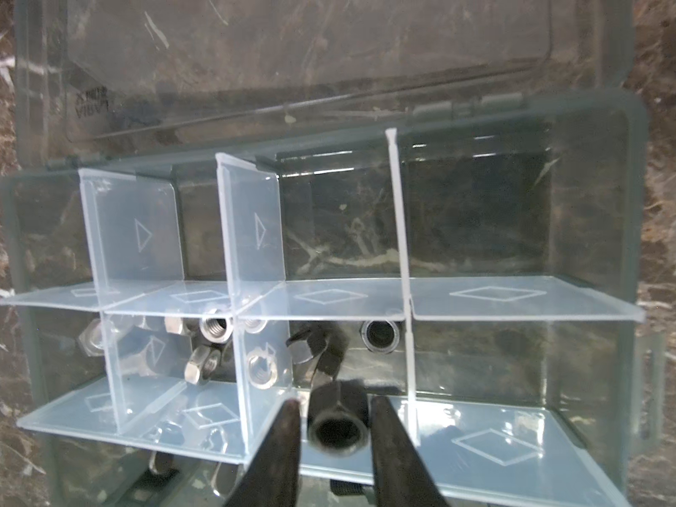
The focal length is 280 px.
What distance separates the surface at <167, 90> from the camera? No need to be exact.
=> It's about 7 inches away.
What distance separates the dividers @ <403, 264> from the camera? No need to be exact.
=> It's about 4 inches away.
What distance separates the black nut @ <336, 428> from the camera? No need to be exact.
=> It's about 4 inches away.
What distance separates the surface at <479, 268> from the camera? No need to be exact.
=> It's about 6 inches away.
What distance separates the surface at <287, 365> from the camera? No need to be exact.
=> It's about 7 inches away.
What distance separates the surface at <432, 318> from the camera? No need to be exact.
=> It's about 4 inches away.
